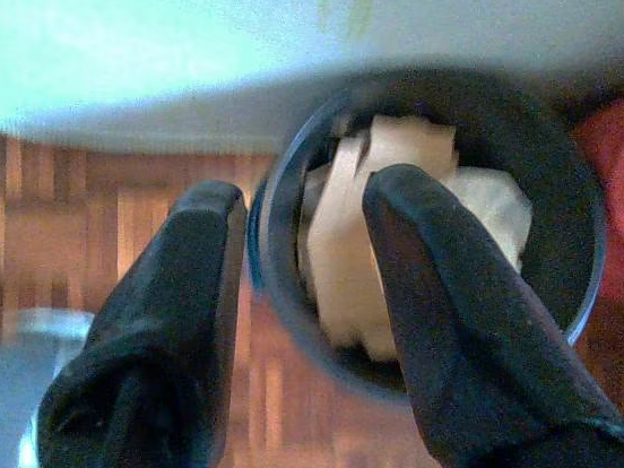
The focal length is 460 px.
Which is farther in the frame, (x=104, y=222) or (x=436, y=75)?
(x=104, y=222)

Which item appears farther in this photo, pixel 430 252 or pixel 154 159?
pixel 154 159

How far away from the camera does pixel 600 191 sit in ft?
1.434

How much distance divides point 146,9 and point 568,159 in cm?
39.4

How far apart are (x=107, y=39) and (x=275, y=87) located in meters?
0.158

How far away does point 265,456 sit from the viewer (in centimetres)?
70.9

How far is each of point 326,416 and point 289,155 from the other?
466mm

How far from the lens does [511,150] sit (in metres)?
0.502

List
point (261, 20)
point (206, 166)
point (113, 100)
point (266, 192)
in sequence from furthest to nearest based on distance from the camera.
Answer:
point (206, 166)
point (113, 100)
point (266, 192)
point (261, 20)

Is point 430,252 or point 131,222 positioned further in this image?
point 131,222

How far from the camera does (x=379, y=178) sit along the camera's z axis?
0.355 feet

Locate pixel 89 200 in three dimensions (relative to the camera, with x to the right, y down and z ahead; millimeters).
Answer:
(-340, -51, 694)

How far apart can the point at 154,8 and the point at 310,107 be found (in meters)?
0.234

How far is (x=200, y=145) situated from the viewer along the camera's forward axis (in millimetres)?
690

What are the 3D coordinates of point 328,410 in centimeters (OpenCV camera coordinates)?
(2.5, 27.4, 71.2)

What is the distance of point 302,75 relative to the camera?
1.373 ft

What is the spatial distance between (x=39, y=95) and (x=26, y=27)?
17.5cm

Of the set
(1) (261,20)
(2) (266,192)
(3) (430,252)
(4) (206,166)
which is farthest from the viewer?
(4) (206,166)

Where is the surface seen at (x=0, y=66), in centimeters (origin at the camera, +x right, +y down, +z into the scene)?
(-28.2, -15.2, 40.7)

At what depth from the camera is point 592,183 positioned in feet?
1.426

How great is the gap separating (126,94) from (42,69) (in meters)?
0.082

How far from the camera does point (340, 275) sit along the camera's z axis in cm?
55.4

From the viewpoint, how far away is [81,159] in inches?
27.31
